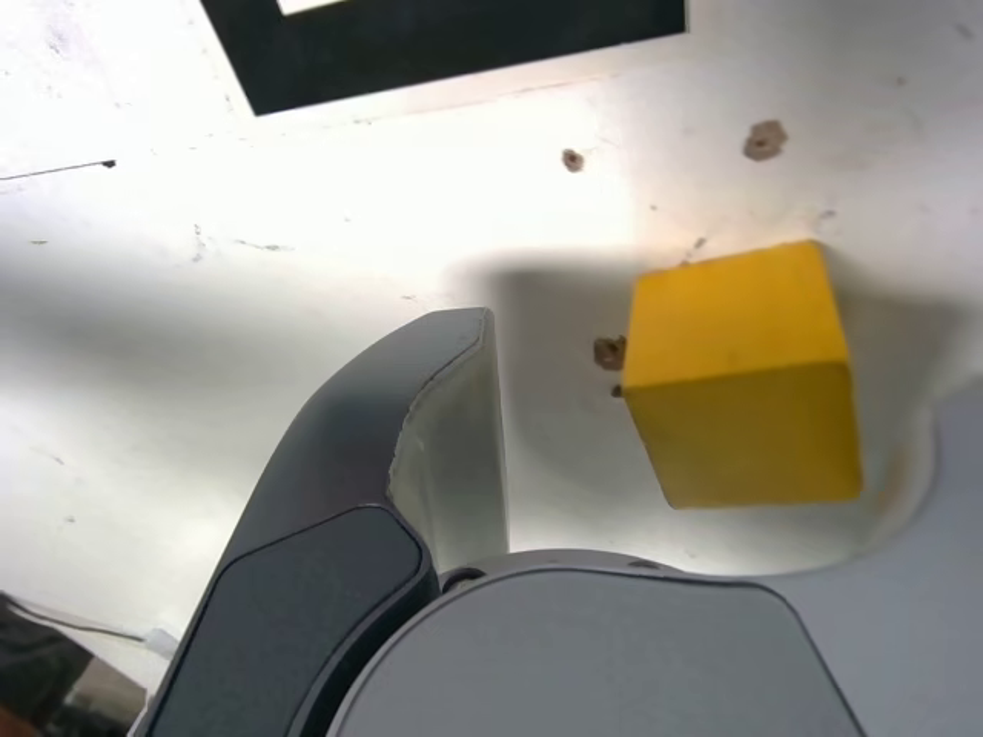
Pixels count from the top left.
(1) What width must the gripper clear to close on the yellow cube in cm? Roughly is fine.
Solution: 4
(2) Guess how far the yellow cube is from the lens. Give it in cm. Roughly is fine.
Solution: 11
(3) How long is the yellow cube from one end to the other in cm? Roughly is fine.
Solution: 5
